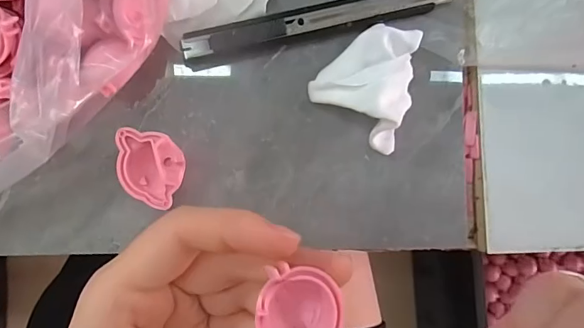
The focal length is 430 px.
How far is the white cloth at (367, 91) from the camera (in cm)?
19.6
